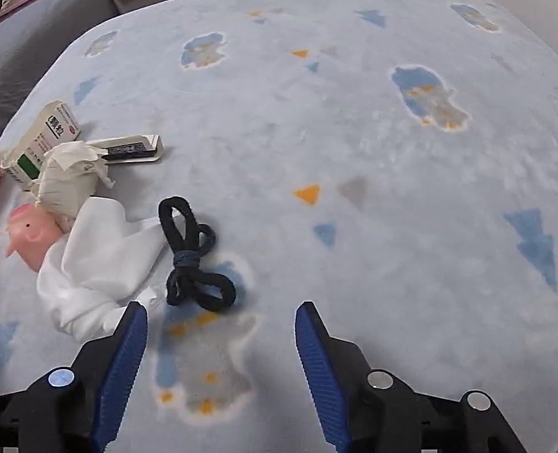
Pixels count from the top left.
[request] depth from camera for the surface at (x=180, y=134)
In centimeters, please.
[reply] 25.6
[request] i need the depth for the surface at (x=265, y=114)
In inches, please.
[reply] 10.0
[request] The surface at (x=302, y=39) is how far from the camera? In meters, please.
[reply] 0.321
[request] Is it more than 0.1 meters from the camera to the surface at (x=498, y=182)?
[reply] yep
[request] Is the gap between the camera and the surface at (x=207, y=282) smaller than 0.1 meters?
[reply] nope
